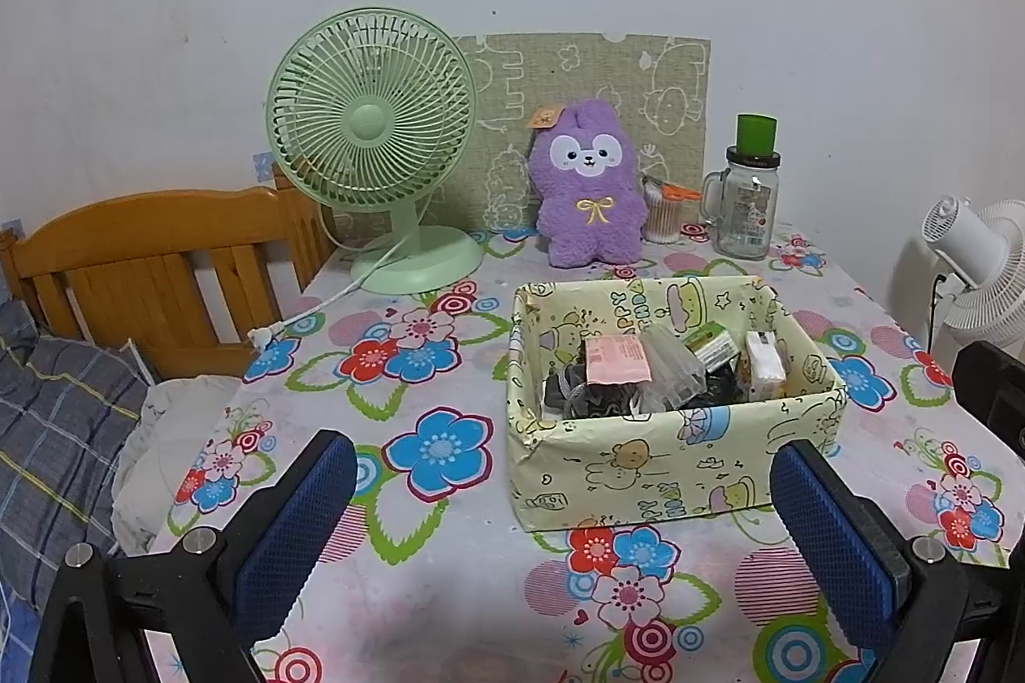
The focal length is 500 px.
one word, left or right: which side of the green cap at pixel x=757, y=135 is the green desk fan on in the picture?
left
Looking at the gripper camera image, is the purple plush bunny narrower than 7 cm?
No.
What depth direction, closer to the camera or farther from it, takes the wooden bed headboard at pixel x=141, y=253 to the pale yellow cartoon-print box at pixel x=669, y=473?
closer
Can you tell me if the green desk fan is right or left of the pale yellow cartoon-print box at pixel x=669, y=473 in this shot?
left
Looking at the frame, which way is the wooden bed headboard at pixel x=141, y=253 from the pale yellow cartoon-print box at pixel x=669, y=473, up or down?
up
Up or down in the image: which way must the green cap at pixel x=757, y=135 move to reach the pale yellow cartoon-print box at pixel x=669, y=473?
down
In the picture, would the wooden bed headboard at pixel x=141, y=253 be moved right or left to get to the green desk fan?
right
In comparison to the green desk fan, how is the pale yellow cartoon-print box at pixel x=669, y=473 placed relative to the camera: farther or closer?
closer
